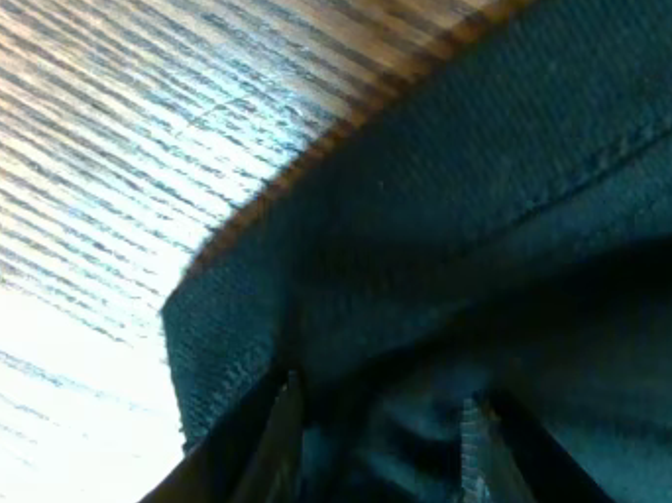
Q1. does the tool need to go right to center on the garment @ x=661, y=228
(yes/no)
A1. Yes

